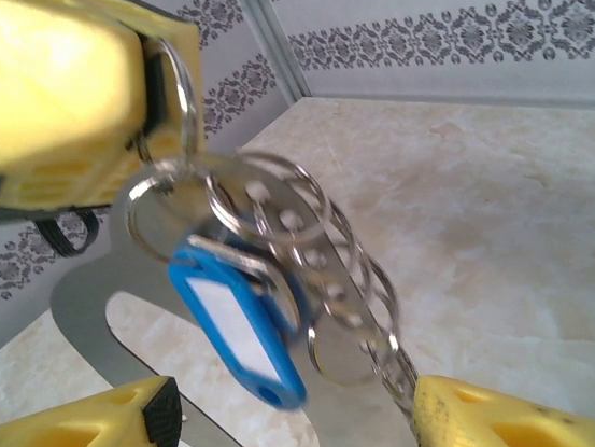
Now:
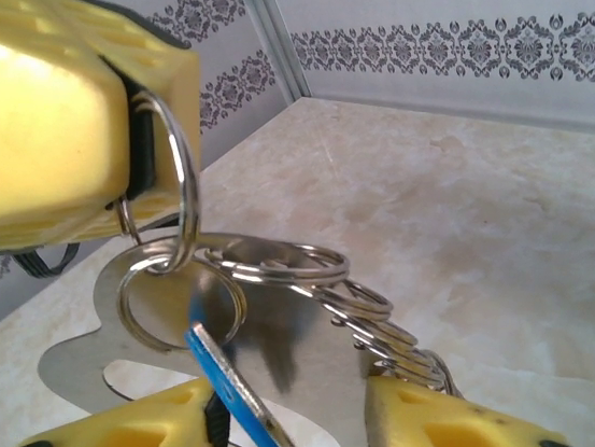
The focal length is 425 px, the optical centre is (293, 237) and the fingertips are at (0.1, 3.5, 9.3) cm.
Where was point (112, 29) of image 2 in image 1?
[124, 7]
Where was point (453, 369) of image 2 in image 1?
[460, 341]
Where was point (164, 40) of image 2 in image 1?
[166, 16]
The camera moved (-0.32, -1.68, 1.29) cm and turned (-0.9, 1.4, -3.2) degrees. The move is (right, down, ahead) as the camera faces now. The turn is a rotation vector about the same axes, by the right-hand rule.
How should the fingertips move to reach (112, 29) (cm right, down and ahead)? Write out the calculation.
In image 1: (124, 7)
Lens distortion: small
With the camera's turn undone = (124, 7) rotated by (0.9, -1.4, 3.2) degrees = (124, -14)
Disparity in y = -14 - 29 = -43 px
Pixels from centre = -14 - 237 = -251 px
Depth = (focal length · move down - pixels from centre · move ahead) / disparity = (425 · (-1.68) - (-251) · 1.29) / (-43) = (-714 - (-323.79)) / (-43) = -390.21 / (-43) = 9.1 cm
Right of the camera = (x - centre x) · depth / focal length = (112 - 293) · 9.1 / 425 = -3.9 cm
Down from the camera = (y - centre y) · depth / focal length = (29 - 237) · 9.1 / 425 = -4.5 cm
Offset = (right, down, depth) - fingertips = (-3.9, -4.5, 9.1) - (0.1, 3.5, 9.3) = (-4.0, -8.0, -0.2) cm
Between the fingers? no
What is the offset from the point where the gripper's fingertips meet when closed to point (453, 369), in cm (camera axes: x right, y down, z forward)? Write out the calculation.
In image 1: (460, 341)
Lens distortion: small
With the camera's turn undone = (460, 341) rotated by (0.9, -1.4, 3.2) degrees = (442, 342)
Disparity in y = 342 - 369 = -27 px
Pixels from centre = 342 - 237 = 105 px
Depth = (focal length · move down - pixels from centre · move ahead) / disparity = (425 · (-1.68) - 105 · 1.29) / (-27) = (-714 - 135.45) / (-27) = -849.45 / (-27) = 31.5 cm
Right of the camera ≈ 11.9 cm
Down from the camera ≈ 9.9 cm
Offset = (right, down, depth) - fingertips = (11.9, 9.9, 31.5) - (0.1, 3.5, 9.3) = (11.8, 6.4, 22.2) cm
Between the fingers? no
